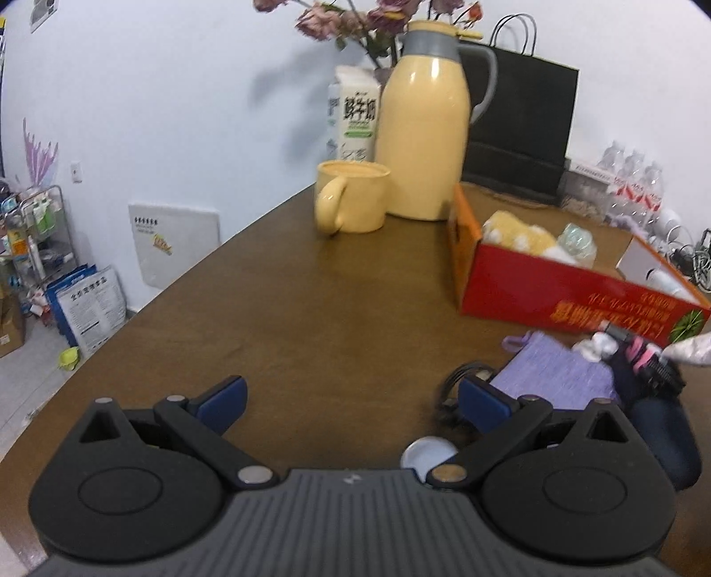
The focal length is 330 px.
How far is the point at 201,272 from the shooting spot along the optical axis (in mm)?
310

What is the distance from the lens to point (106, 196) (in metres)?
0.970

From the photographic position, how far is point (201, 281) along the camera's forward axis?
0.296m

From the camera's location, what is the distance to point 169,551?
0.112ft

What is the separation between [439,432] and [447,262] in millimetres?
233

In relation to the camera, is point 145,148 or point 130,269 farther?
point 130,269

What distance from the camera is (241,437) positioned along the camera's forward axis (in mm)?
166

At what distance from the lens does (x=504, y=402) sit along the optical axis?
4.01 inches

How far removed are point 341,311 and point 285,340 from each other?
0.057m

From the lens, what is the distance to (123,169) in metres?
0.891

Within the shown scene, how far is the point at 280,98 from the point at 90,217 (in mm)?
1020

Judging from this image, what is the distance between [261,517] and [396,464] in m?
0.132

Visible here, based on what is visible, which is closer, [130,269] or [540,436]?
[540,436]

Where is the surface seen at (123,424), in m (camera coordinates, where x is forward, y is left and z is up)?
(0.069, 0.062, -0.035)

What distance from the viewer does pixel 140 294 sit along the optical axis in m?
1.183

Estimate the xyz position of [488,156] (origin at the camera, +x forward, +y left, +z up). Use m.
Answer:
(0.539, -0.249, 0.259)

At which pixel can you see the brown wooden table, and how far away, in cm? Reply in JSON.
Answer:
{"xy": [310, 310], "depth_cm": 27.2}

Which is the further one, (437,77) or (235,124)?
(235,124)
